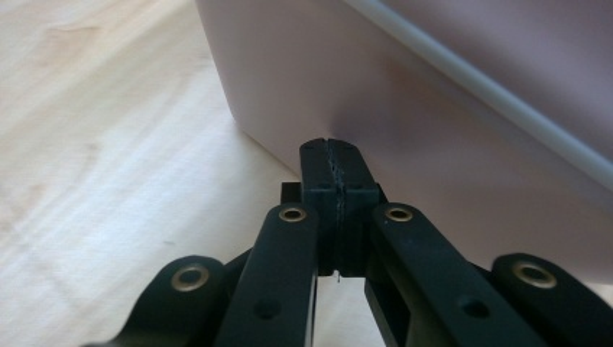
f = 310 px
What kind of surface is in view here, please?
A light wood-grain surface
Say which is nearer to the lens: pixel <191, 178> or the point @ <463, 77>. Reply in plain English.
The point @ <463, 77>.
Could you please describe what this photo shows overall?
A black gripper with its two jaws closed together points towards a large, smooth, pale pinkish object with a rounded corner and a light rim. Brass-coloured rings are visible on the gripper's arms, and a light wood-grain surface lies beneath.
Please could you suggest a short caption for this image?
Closed black gripper beside a pale pinkish object
